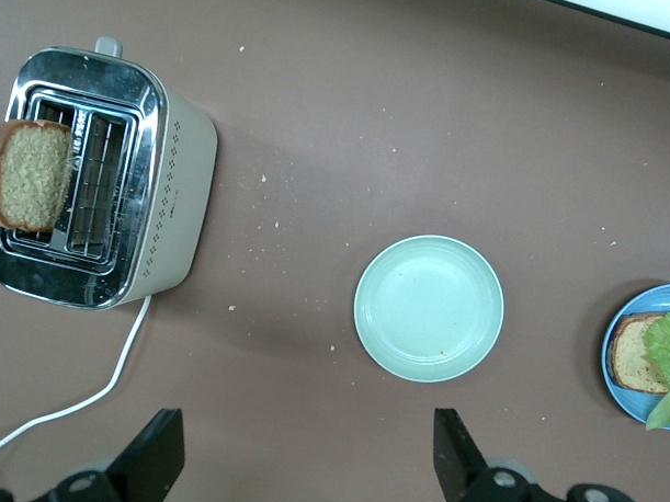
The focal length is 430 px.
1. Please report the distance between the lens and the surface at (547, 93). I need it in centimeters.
56.9 centimeters.
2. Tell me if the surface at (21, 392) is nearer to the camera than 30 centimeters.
No.
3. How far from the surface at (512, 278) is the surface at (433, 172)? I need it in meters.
0.182 meters.
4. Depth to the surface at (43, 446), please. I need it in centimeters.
61.5 centimeters.
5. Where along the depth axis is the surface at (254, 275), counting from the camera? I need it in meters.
0.593 meters.
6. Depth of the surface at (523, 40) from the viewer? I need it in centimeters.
56.7 centimeters.
